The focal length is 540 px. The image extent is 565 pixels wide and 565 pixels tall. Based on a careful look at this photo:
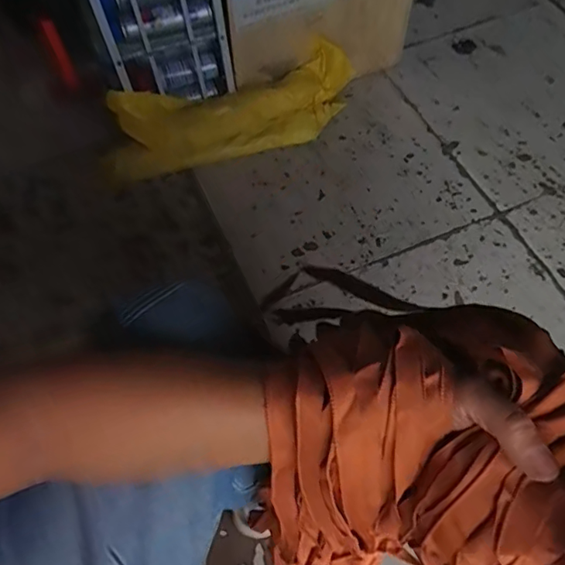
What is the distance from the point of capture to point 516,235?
1.012 m

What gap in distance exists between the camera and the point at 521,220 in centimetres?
102.6

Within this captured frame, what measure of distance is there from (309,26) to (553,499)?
988 millimetres

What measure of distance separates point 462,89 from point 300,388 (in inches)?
42.43

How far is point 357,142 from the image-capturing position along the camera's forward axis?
1141 millimetres

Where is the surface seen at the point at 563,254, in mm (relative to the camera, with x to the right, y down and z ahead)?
(510, -51, 990)

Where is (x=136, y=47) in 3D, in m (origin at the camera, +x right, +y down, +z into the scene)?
(-0.272, -0.438, 1.014)

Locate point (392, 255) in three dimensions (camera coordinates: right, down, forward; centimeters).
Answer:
(20.4, -4.9, 100.8)

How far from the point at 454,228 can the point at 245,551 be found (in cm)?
66.3

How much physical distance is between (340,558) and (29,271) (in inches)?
29.85

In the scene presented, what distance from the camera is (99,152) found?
1.101m

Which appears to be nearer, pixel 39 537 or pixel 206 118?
pixel 39 537

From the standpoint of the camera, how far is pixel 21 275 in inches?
39.13

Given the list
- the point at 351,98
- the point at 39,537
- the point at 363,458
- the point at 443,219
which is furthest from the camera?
the point at 351,98

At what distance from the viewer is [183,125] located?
3.486ft

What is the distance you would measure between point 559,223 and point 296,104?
0.563 m

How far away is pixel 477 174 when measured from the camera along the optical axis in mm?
1086

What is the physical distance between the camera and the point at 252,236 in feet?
3.469

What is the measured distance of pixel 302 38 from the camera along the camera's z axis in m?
1.066

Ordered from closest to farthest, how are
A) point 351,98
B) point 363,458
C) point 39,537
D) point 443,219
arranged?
point 363,458, point 39,537, point 443,219, point 351,98

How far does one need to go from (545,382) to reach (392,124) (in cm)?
95.4

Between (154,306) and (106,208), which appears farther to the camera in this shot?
(106,208)

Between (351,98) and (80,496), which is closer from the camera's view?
(80,496)
